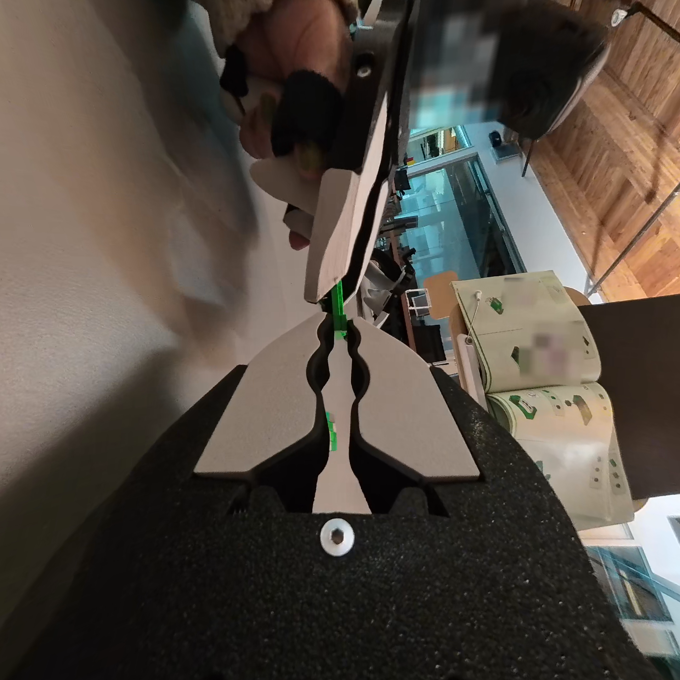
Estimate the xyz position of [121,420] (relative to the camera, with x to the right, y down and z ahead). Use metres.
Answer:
(-0.068, 0.025, 0.088)

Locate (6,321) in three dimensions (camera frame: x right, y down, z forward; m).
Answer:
(-0.079, -0.004, 0.068)

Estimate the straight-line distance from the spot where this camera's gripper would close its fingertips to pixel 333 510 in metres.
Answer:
0.180

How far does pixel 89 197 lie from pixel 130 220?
0.013 m

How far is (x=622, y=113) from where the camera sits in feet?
10.023

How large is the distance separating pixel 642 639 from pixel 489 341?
439.4 centimetres

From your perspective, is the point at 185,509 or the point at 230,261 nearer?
the point at 185,509

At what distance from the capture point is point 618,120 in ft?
9.965

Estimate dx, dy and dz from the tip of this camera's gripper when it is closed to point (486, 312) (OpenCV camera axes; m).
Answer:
(0.230, -0.033, 0.306)

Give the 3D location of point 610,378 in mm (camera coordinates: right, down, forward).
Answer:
(406, 57, 428)

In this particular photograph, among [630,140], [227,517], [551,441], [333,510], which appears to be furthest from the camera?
[630,140]

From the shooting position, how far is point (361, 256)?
16.9cm

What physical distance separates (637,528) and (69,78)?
440.9 centimetres

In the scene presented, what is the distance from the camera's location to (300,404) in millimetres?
80

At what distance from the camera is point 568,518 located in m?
0.056

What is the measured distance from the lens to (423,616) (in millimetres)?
41

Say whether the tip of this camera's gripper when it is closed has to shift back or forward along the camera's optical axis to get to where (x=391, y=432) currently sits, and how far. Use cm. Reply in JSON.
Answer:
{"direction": "back", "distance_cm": 7.1}

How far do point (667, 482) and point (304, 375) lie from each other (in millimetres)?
594

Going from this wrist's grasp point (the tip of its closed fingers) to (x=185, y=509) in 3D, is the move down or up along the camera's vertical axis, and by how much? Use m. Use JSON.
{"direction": "down", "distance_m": 0.043}

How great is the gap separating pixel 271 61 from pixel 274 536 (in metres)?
0.202

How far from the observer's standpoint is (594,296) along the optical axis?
11.810 ft

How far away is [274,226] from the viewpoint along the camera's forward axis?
22.8 centimetres

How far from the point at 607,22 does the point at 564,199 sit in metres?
1.821

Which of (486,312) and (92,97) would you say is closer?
(92,97)

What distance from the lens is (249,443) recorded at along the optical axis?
69 millimetres

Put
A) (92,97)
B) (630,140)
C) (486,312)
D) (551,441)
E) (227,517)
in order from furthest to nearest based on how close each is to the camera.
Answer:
1. (630,140)
2. (486,312)
3. (551,441)
4. (92,97)
5. (227,517)

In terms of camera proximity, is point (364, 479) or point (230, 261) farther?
point (230, 261)
